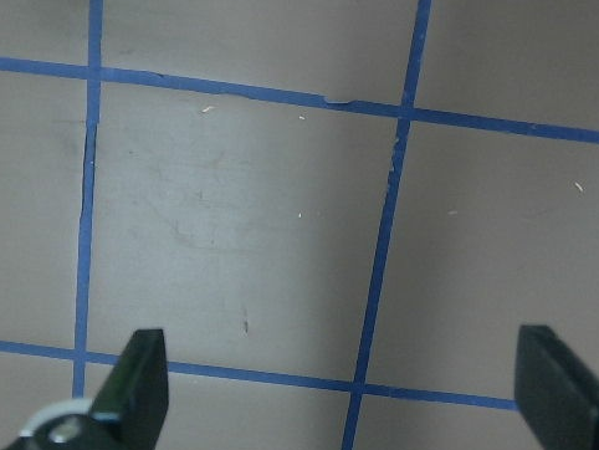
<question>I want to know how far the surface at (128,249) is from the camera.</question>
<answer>0.467m</answer>
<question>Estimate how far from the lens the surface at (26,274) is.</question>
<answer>0.472m</answer>
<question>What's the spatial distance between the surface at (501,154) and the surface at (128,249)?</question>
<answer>0.303m</answer>
